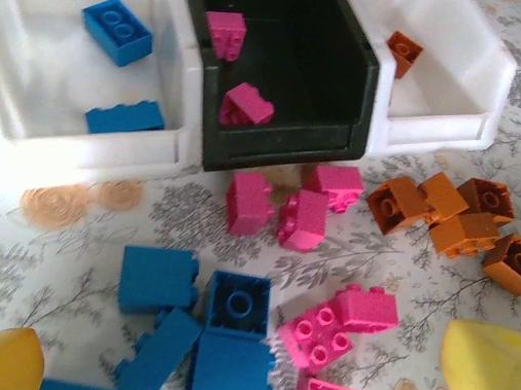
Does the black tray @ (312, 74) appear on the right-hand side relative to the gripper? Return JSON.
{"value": true}
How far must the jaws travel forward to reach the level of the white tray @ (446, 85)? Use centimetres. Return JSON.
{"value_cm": 28.9}
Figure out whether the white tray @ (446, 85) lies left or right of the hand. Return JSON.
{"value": "right"}
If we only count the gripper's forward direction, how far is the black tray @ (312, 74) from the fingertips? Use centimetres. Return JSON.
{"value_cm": 27.1}
